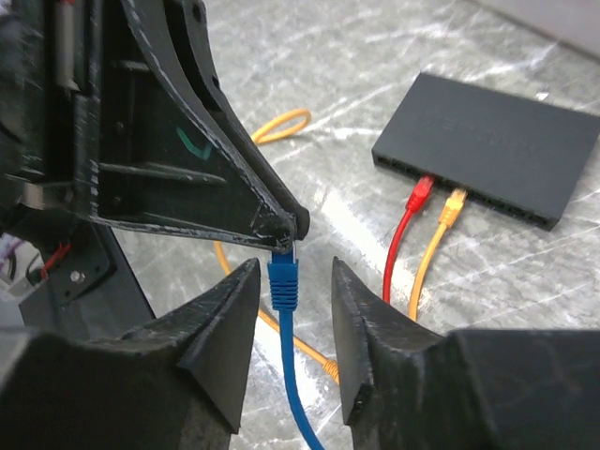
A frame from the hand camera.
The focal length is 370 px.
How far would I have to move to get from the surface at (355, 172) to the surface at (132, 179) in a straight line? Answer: Around 9.5 inches.
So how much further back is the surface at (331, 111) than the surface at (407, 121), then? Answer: My estimate is 2.4 inches.
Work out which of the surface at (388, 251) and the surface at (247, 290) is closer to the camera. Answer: The nearer one is the surface at (247, 290).
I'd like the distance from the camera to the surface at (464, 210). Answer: The camera is 12.4 inches from the surface at (464, 210).
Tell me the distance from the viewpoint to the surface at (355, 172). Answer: Roughly 14.2 inches from the viewpoint.
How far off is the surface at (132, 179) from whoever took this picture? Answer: It's roughly 6.1 inches from the lens.
